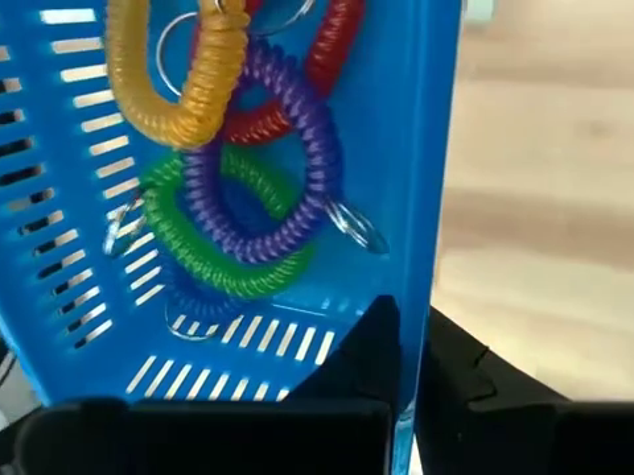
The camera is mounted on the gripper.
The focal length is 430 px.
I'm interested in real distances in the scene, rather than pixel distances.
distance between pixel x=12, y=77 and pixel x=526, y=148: 25.9 cm
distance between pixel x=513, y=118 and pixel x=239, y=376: 22.0 cm
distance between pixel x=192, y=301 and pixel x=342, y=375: 15.2 cm
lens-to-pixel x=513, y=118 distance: 26.1 cm
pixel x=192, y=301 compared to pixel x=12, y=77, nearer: pixel x=12, y=77
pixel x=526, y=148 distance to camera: 26.2 cm
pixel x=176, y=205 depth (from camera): 18.0 cm
